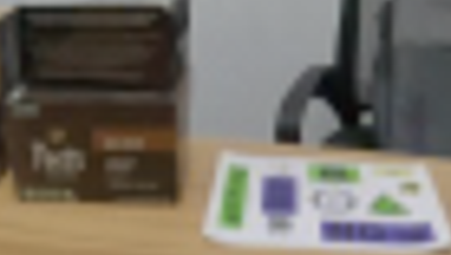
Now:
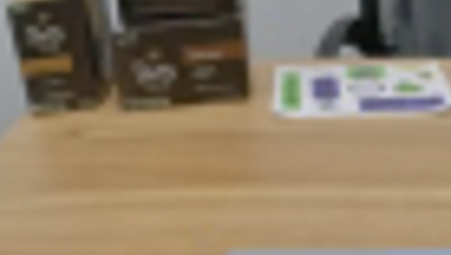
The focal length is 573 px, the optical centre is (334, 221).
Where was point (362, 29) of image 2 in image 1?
[335, 82]
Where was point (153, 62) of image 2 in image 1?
[56, 144]
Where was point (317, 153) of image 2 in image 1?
out of view
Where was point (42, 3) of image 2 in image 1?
out of view
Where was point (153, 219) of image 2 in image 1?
out of view
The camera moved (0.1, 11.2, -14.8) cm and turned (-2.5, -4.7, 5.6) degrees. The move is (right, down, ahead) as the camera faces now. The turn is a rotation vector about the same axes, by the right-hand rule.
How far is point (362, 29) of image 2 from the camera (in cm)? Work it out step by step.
In image 1: (335, 82)
Lens distortion: too large to triangulate
Depth by eye ≈ 137.5 cm
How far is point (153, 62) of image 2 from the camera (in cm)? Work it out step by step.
In image 1: (56, 144)
Lens distortion: too large to triangulate
Depth by eye ≈ 58.4 cm
